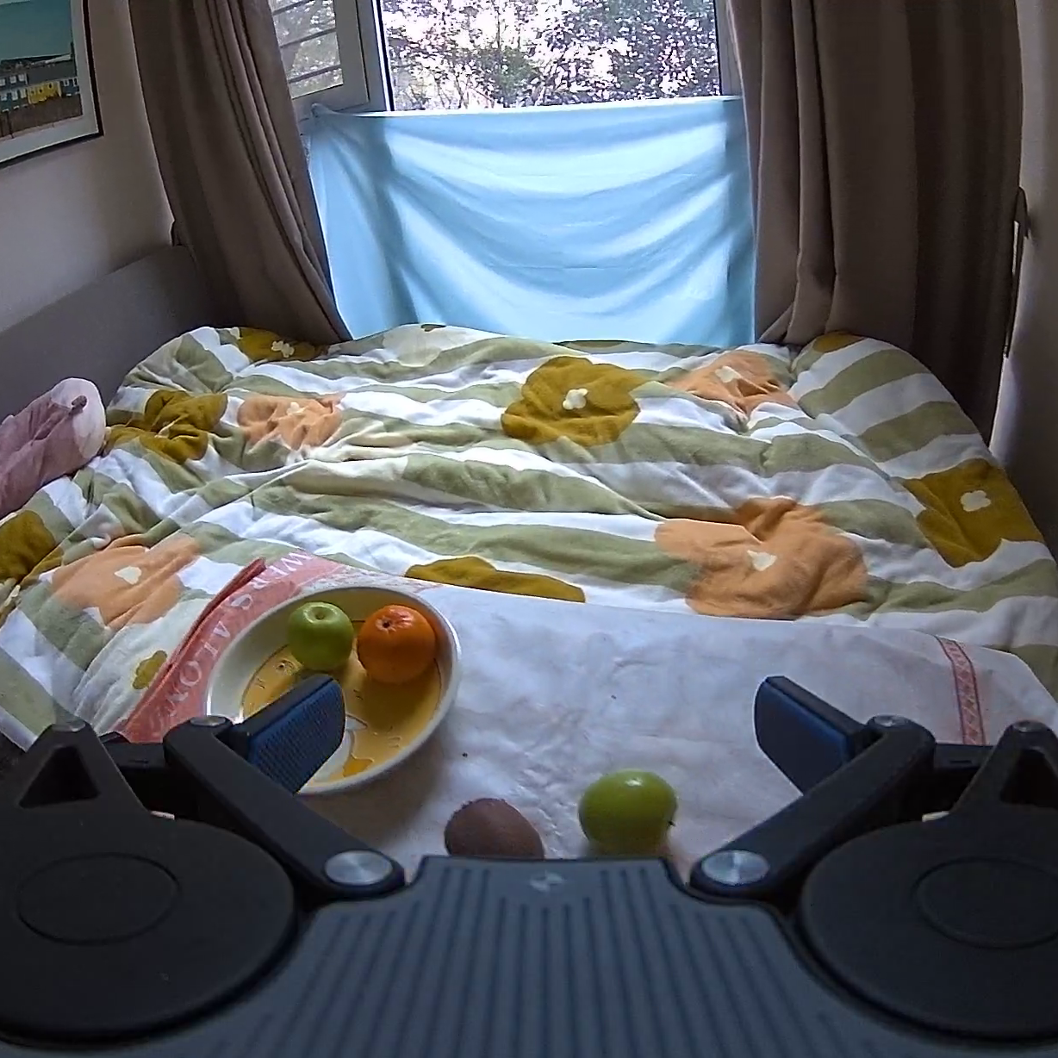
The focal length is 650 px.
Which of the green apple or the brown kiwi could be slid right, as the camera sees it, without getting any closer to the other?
the brown kiwi
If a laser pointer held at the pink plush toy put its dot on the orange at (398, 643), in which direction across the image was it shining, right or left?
right
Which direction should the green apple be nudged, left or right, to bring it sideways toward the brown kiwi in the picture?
right
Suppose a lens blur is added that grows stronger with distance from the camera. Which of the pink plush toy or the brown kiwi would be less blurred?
the brown kiwi
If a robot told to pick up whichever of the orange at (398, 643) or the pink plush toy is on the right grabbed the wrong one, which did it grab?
the pink plush toy
